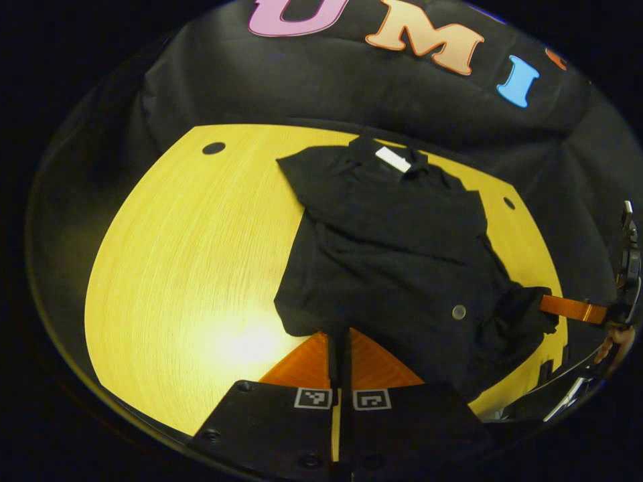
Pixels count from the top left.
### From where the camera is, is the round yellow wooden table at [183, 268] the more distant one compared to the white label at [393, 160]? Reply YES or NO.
NO

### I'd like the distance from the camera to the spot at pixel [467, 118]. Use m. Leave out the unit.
0.479

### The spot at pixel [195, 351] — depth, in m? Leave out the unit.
0.182

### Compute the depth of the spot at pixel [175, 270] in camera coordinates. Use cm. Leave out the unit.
23.3

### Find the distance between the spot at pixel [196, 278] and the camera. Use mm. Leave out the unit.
234

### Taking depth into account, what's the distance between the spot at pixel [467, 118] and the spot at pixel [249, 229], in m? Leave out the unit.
0.771

